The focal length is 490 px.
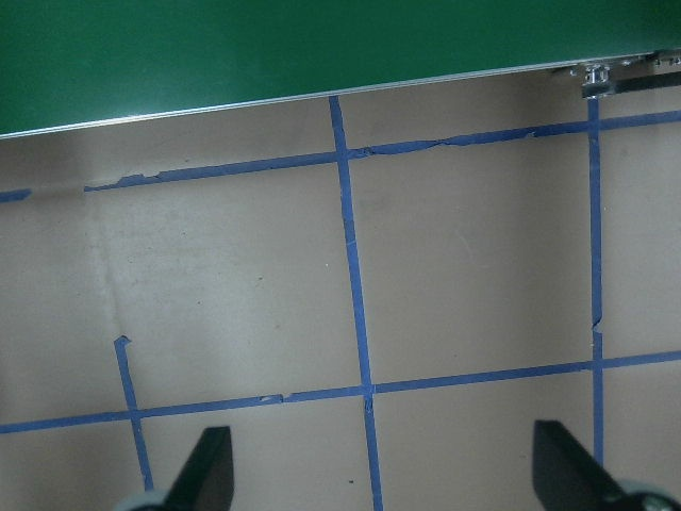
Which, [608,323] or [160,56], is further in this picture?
[608,323]

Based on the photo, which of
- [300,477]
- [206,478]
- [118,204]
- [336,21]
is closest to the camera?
[206,478]

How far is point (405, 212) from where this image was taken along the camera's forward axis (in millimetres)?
478

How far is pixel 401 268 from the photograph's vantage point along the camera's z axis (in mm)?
489

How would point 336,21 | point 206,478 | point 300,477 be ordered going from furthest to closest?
point 300,477 > point 336,21 > point 206,478

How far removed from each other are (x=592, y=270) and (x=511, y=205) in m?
0.107

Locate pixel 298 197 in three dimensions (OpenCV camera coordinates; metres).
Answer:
(-0.045, -0.055, 0.475)

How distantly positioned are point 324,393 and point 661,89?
17.30 inches

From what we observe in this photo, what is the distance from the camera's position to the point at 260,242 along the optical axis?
1.584 ft

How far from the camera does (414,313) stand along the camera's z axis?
0.497 m

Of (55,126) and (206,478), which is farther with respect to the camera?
(55,126)

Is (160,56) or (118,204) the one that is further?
(118,204)

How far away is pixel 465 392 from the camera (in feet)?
1.686

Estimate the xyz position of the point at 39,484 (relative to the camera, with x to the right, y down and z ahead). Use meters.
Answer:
(-0.332, 0.251, 0.533)

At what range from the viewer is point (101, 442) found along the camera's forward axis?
1.717 ft

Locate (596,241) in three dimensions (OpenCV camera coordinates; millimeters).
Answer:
(248, -13, 484)

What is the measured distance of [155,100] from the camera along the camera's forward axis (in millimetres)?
385

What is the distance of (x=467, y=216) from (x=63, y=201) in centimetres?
39.2

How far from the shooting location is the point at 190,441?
0.524 metres

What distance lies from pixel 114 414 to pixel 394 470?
0.303 metres

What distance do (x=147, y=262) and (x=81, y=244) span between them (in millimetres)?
66

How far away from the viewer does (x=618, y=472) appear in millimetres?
532
